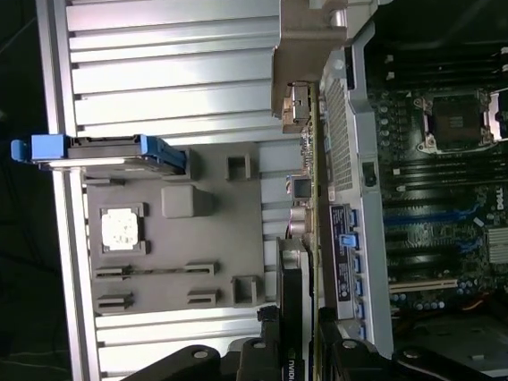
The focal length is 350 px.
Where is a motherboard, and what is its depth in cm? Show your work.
Position in the image: (470, 127)
Opposite edges: (465, 47), (468, 301)
Size in pixels = √((468 - 465)² + (301 - 47)²) = 254 px
Physical size ≈ 31.4 cm
Depth = focal length × physical size / size in pixels = 350 × 31.4 / 254 = 43.3 cm
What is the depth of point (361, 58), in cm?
29.8
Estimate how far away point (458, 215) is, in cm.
43.6
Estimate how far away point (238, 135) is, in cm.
45.3
